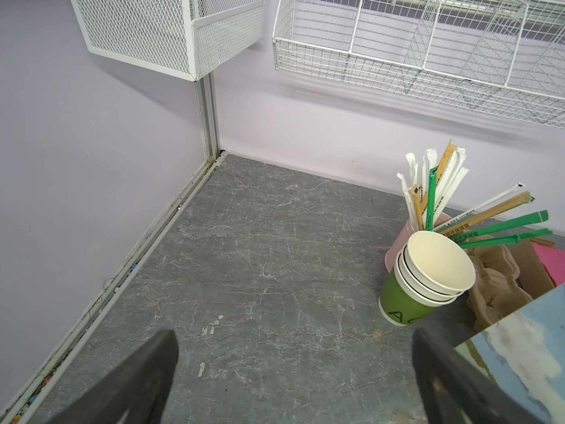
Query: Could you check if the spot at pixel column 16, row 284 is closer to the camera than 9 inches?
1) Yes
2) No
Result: 2
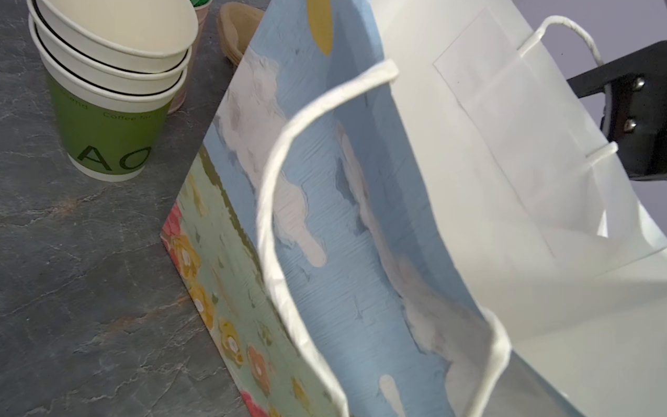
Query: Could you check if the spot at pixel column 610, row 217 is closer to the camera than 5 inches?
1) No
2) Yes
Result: 1
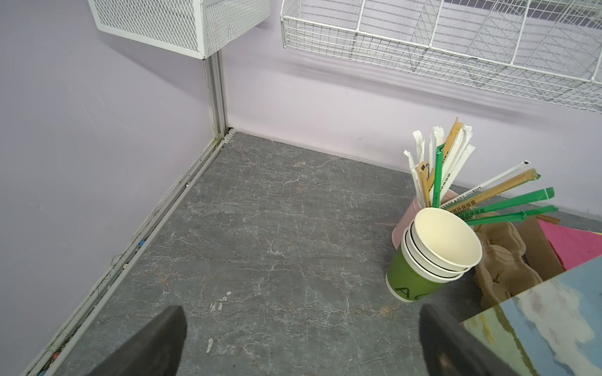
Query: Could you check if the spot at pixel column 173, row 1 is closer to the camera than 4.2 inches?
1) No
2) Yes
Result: 1
